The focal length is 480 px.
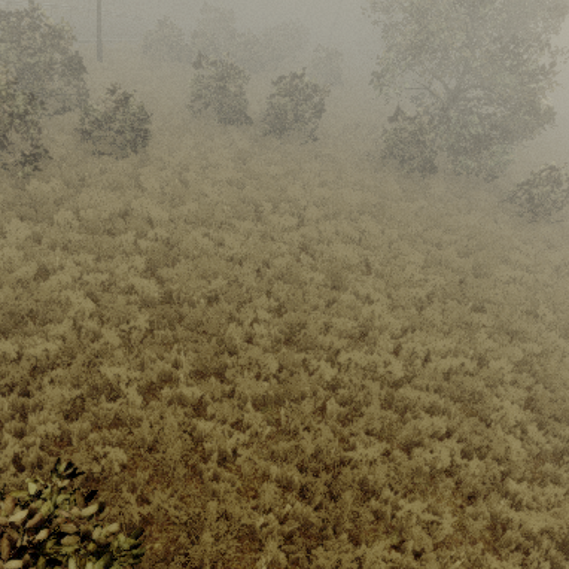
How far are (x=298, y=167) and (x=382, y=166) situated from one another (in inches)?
165

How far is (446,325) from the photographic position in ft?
36.9

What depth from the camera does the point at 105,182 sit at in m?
14.0

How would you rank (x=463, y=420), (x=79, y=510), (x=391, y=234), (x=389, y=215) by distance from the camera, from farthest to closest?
(x=389, y=215)
(x=391, y=234)
(x=463, y=420)
(x=79, y=510)

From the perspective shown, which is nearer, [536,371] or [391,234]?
[536,371]

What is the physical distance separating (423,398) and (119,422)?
525 centimetres

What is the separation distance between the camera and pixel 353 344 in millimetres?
9601

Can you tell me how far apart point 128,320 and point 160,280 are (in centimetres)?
195

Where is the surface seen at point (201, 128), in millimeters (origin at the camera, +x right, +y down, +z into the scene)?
(-3295, -6200, 19930)

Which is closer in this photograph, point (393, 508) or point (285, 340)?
point (393, 508)

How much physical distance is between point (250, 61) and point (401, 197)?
22.2 metres

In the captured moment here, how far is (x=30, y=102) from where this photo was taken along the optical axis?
1357 cm

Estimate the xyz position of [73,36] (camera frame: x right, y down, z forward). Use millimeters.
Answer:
(-7141, -8369, 17278)

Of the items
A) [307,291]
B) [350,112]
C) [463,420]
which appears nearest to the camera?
[463,420]

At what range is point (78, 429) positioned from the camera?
6909 mm

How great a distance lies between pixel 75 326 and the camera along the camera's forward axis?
924 centimetres

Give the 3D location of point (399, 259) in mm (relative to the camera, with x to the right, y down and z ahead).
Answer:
(3199, -651, 13135)

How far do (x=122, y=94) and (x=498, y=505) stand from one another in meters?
15.7

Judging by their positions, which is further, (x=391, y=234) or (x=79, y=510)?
(x=391, y=234)

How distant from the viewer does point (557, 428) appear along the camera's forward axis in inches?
337

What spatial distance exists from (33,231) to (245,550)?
9.05 m

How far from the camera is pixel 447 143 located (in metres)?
21.5
